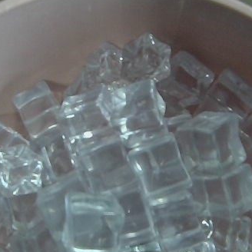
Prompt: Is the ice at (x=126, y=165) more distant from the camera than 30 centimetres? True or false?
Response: False

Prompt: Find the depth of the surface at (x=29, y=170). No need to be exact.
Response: Maybe 17 centimetres.

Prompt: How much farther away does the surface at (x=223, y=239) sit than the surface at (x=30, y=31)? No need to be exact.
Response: Just about 3 centimetres.

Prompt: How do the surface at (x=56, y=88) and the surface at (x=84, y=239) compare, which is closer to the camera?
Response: The surface at (x=84, y=239) sits closer.

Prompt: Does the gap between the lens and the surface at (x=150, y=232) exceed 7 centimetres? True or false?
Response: True

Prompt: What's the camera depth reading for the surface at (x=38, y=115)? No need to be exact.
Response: Close to 18 centimetres.

